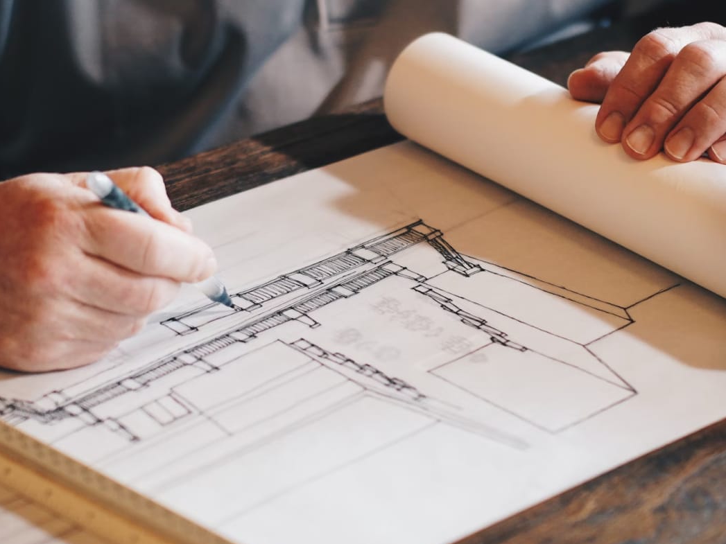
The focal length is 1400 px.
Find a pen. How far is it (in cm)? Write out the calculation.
Position in the image: (129, 205)
Edge pixels: (89, 172), (234, 307)
Size in pixels = √((234 - 89)² + (307 - 172)²) = 198 px
True size ≈ 8.5 cm
Depth = focal length × true size / size in pixels = 1400 × 8.5 / 198 = 60.1 cm
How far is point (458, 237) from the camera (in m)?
0.708
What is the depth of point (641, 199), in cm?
66.9
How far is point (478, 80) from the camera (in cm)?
75.1
